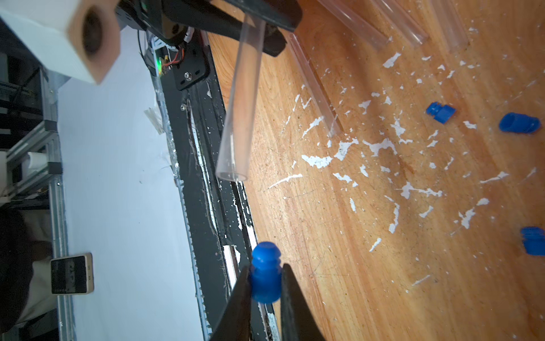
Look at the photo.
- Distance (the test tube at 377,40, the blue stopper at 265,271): 27cm
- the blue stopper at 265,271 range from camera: 8cm
